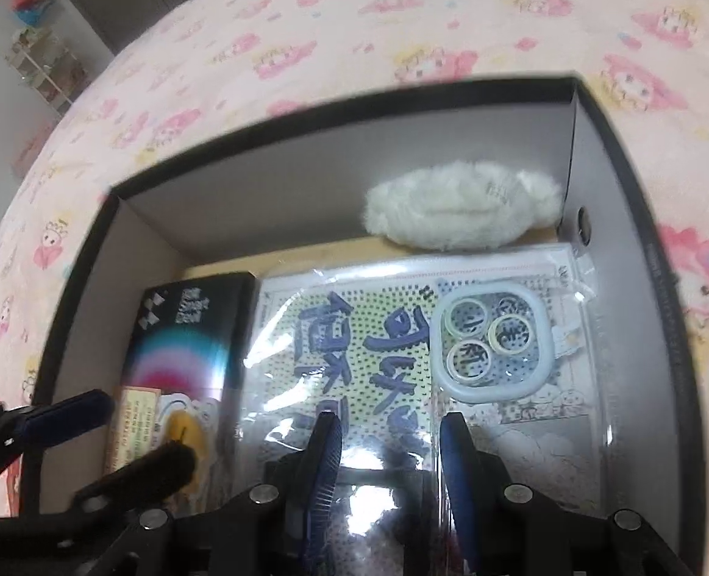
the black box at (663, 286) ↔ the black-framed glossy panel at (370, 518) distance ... 14 cm
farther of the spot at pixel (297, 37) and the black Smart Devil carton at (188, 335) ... The spot at pixel (297, 37)
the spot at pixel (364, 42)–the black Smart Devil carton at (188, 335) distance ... 36 cm
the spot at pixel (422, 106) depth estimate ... 16 cm
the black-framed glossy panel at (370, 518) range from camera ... 13 cm
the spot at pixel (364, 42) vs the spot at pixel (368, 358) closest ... The spot at pixel (368, 358)
